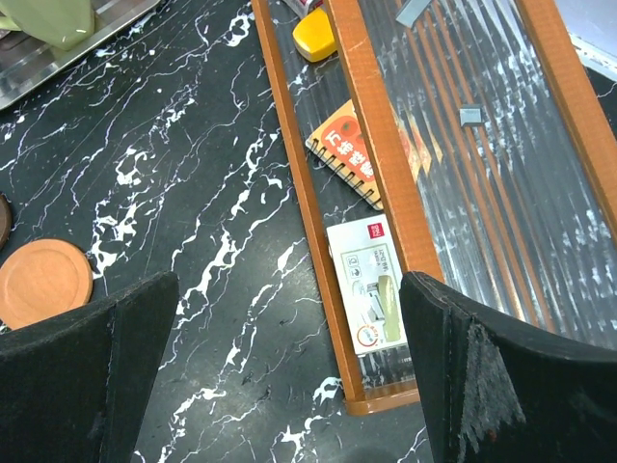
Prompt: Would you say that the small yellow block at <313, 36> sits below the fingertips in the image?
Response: no

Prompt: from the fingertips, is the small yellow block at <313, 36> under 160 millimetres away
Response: no

